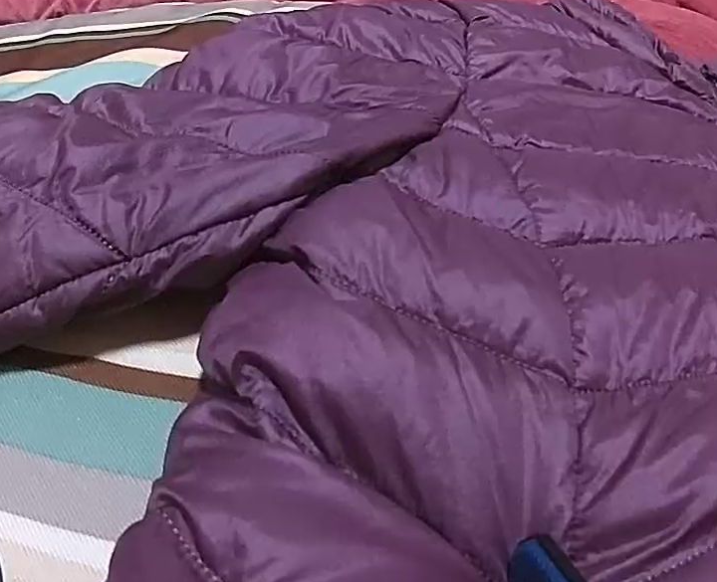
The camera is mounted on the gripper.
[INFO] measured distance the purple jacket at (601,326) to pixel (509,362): 3.1 cm
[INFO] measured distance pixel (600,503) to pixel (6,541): 12.2 cm
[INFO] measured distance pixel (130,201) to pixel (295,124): 6.0 cm
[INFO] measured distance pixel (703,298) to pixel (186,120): 16.3 cm
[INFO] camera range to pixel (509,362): 12.5 cm
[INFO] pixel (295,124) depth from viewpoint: 18.6 cm
